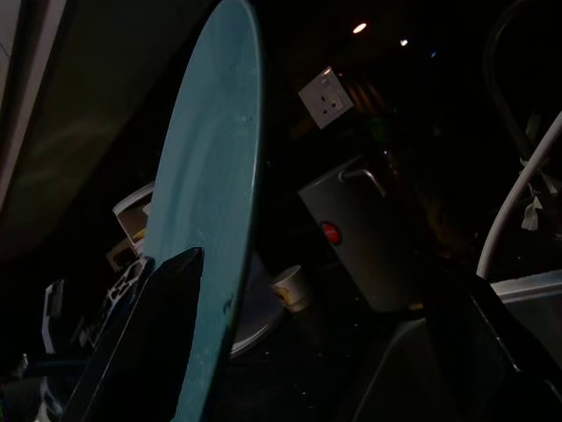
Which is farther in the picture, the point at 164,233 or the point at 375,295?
the point at 375,295

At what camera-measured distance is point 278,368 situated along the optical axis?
0.617 m

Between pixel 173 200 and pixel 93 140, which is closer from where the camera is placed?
pixel 173 200

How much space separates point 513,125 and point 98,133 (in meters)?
0.665

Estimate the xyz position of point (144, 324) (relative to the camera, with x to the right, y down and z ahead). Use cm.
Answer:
(-2.7, 2.4, 7.0)

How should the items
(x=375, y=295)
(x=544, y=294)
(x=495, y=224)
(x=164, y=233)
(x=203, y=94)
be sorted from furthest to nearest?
(x=375, y=295)
(x=544, y=294)
(x=495, y=224)
(x=164, y=233)
(x=203, y=94)

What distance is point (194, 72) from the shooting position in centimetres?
21.4

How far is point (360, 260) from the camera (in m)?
0.541

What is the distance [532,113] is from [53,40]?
56.6cm

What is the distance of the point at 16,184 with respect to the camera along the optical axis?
66.4 cm

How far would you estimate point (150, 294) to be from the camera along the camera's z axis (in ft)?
0.249

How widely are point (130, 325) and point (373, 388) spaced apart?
19.04 inches

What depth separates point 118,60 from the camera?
0.478 metres

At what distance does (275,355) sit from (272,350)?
2.6 cm

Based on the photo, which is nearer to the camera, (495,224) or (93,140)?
(495,224)

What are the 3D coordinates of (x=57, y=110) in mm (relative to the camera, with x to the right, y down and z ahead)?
(-323, -135, 511)

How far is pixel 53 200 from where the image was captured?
823 millimetres

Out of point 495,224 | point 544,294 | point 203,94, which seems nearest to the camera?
point 203,94

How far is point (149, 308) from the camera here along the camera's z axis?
0.239 feet

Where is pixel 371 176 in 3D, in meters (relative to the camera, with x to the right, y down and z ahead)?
(0.132, -0.040, 0.516)

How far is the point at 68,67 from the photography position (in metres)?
0.428

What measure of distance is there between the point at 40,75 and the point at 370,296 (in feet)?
1.749

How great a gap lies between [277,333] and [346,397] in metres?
0.311
